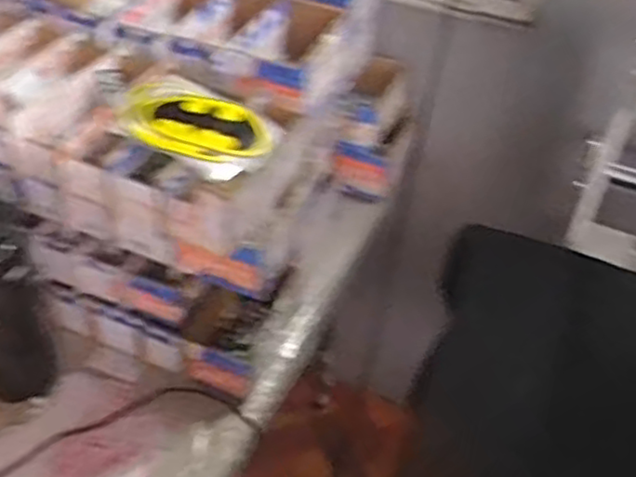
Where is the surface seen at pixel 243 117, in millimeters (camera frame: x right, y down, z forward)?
(-75, -122, 694)

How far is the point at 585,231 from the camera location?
1068 mm

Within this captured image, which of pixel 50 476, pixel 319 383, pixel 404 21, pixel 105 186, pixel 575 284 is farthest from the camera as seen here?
pixel 319 383

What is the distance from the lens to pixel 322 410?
1704 millimetres

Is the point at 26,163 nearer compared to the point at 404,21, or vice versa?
the point at 26,163

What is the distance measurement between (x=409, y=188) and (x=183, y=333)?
536 millimetres

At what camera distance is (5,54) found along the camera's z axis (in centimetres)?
79.0

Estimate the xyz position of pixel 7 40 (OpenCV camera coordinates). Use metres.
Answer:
(-0.363, -0.232, 0.800)

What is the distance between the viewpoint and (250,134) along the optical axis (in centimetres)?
68.5

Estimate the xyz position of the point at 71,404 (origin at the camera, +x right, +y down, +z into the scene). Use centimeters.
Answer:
(-27.8, 18.5, 81.3)

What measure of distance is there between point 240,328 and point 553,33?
2.066 ft

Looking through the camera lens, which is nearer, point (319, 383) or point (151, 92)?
point (151, 92)

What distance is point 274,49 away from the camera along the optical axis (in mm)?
880

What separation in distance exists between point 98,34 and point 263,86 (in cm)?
21.7

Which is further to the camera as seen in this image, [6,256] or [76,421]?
[76,421]

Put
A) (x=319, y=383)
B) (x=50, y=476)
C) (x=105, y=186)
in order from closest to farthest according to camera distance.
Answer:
(x=105, y=186), (x=50, y=476), (x=319, y=383)

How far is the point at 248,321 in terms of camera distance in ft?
2.913

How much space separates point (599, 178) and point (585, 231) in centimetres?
17.7

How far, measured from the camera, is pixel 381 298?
51.83 inches

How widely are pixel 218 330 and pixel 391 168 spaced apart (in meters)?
0.443

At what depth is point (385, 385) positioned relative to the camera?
1.410 m

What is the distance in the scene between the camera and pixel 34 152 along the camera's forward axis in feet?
2.266

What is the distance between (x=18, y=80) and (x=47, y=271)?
0.728 feet
